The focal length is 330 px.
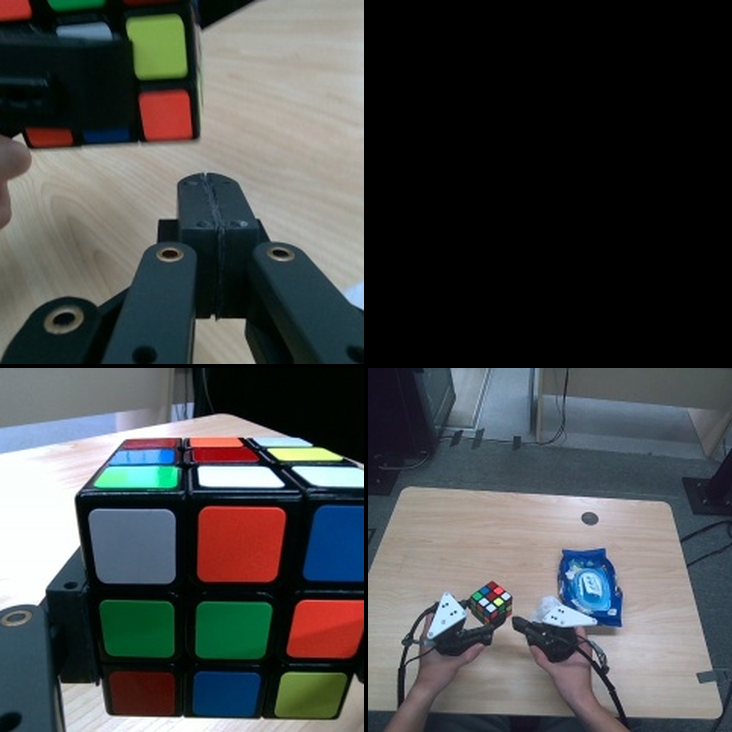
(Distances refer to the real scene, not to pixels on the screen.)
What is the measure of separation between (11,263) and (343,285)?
21.4 centimetres

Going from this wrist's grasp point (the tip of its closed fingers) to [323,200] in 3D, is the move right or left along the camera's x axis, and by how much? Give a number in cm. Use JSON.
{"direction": "right", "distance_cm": 7.7}

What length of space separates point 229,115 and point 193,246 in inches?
8.79

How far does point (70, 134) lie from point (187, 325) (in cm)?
5.3

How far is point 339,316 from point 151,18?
7.2 cm

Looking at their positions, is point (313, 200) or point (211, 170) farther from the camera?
point (211, 170)

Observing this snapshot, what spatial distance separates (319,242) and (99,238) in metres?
0.140

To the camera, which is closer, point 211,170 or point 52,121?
point 52,121

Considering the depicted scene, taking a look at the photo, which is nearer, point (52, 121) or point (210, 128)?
point (52, 121)

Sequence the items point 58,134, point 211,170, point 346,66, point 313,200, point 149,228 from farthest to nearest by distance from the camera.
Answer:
1. point 346,66
2. point 211,170
3. point 149,228
4. point 313,200
5. point 58,134

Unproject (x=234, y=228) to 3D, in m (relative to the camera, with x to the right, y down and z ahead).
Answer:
(0.014, 0.013, 0.092)

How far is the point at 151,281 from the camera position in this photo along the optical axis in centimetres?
7.4

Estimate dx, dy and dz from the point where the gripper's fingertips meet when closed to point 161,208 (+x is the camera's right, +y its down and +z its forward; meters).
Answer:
(-0.022, 0.012, 0.119)

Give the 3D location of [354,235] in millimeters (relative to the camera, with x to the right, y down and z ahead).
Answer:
(90, 28, 173)

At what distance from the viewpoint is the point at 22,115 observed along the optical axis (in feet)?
0.229

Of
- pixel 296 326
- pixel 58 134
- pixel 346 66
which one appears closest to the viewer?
pixel 296 326

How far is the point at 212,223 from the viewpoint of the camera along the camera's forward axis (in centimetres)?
9.5

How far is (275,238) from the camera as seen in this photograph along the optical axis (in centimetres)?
18.6

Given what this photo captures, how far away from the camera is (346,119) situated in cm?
24.8

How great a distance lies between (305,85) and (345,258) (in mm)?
188

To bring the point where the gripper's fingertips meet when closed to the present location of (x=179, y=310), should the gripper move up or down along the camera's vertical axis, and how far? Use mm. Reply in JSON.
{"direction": "down", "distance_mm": 19}

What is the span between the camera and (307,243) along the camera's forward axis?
0.582 feet

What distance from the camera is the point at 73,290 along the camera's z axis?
19.9cm

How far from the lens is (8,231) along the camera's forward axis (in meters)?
0.264

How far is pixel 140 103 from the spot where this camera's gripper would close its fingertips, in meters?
0.045

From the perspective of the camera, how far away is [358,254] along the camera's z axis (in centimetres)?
16.4

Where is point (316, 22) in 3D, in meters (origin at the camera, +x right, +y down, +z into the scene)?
(0.167, -0.199, 0.409)
